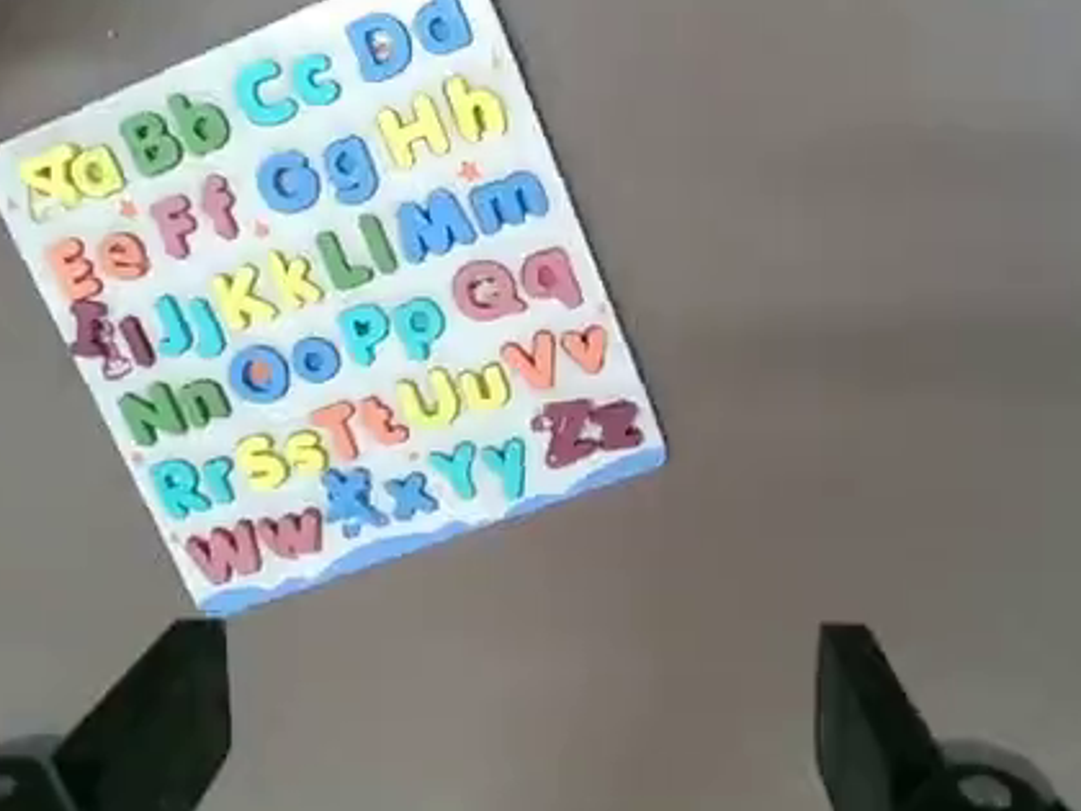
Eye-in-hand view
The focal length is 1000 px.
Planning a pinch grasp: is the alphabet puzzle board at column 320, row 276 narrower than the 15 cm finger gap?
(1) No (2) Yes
(1) No
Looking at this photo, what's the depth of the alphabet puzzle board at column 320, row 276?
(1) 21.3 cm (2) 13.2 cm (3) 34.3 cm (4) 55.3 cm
(4) 55.3 cm
